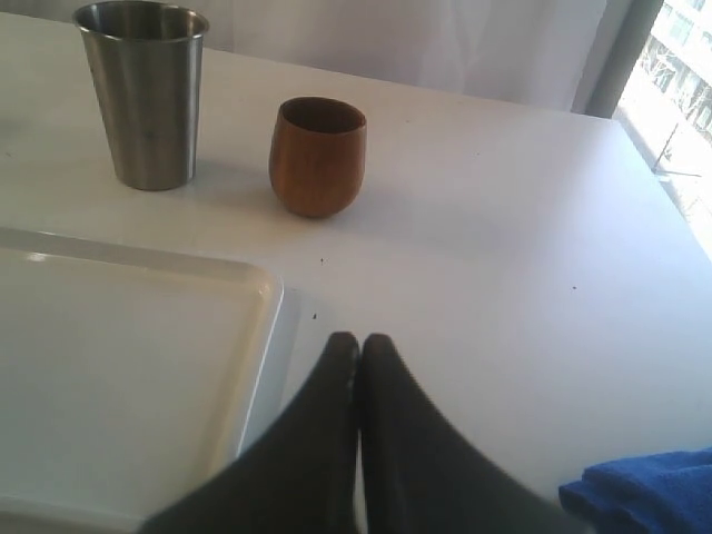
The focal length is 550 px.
Relative to the camera, the steel tumbler near x=145, y=96 sits at a depth of 382 mm.
Depth comparison of the wooden cup near x=317, y=157 and the white tray near x=134, y=367: the farther is the wooden cup.
Along the camera's viewing axis, the blue cloth near x=651, y=494 is 238 mm out.
